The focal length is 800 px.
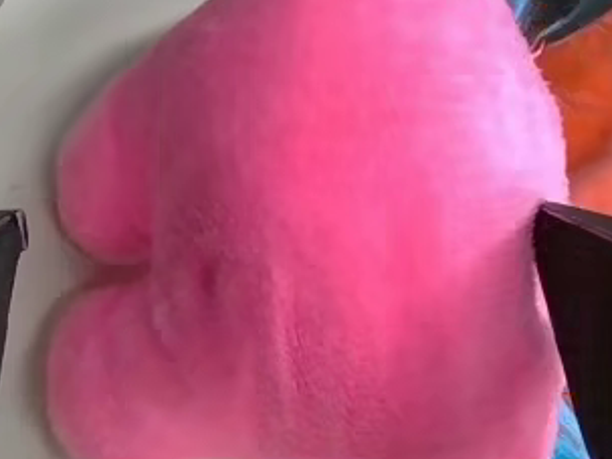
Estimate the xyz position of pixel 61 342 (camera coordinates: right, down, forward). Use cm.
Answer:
(-4.1, 1.9, 13.4)

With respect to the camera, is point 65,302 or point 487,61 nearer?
point 487,61

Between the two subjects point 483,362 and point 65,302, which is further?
point 65,302

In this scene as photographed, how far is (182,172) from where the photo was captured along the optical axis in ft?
0.370

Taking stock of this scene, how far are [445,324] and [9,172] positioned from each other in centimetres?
9.7

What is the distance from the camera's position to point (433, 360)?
10.1cm

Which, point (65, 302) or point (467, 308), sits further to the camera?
point (65, 302)

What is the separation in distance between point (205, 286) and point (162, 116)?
0.028 metres

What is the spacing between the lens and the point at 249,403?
10.7 cm

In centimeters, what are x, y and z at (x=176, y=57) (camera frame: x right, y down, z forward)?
(-2.0, -2.6, 11.8)

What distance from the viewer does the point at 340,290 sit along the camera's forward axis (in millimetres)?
101

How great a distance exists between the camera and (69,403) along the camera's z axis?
12.7cm

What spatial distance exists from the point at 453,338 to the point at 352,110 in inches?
1.23

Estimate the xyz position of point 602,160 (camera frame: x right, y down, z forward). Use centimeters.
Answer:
(8.1, -1.9, 22.3)

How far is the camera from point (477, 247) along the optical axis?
10.3 cm

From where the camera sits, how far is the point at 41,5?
178 mm

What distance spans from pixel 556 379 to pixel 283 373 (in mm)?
36

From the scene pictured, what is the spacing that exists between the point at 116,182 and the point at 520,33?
69 millimetres

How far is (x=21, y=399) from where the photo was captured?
0.466 ft

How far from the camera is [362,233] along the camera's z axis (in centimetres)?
10.1
